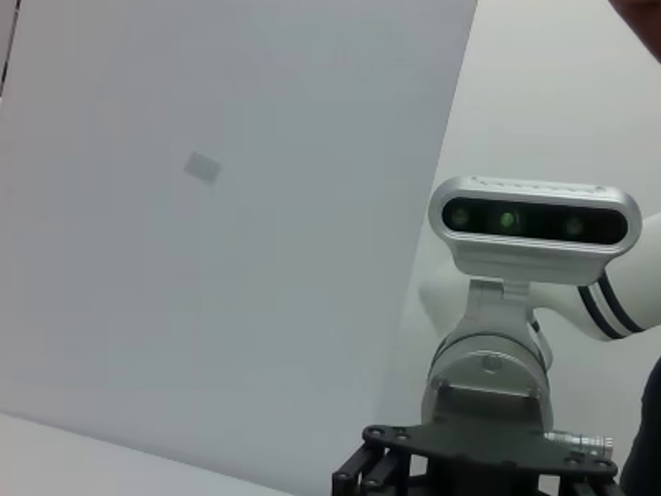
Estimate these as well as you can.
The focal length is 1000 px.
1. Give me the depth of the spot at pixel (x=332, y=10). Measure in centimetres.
Maybe 90.0 centimetres.
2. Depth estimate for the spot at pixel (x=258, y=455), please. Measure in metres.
It's roughly 0.904 metres from the lens.
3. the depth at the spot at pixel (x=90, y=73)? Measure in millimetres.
It's 919 millimetres away.
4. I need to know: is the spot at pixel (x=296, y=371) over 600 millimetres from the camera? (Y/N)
Y
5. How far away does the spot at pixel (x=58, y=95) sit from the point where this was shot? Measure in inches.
Estimated at 36.3 inches.
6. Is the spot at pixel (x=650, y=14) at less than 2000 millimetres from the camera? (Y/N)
Y
